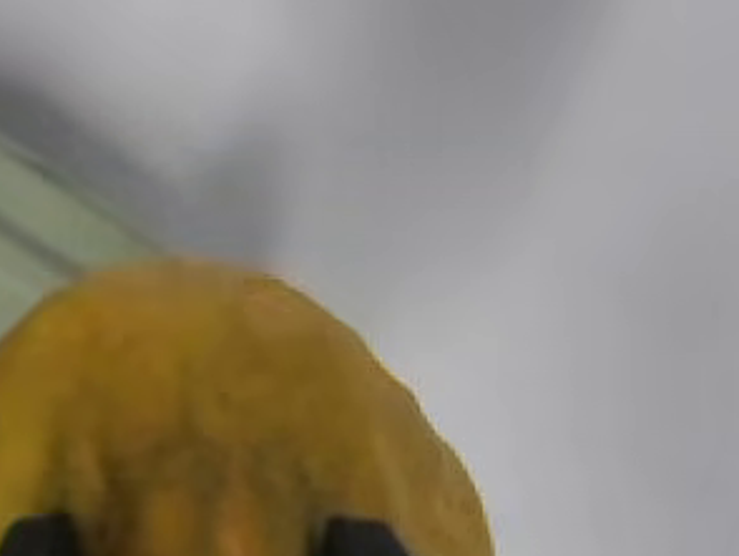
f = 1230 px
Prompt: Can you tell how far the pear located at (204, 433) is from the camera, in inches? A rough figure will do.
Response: 5 in

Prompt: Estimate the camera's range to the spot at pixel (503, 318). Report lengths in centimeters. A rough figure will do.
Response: 32 cm

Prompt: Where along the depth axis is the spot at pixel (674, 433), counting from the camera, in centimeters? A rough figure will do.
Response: 32 cm

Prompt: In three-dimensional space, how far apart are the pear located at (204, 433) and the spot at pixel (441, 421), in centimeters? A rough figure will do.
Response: 20 cm

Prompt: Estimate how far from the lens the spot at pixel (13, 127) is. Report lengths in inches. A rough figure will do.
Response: 12 in

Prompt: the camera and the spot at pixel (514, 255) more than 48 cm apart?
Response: No

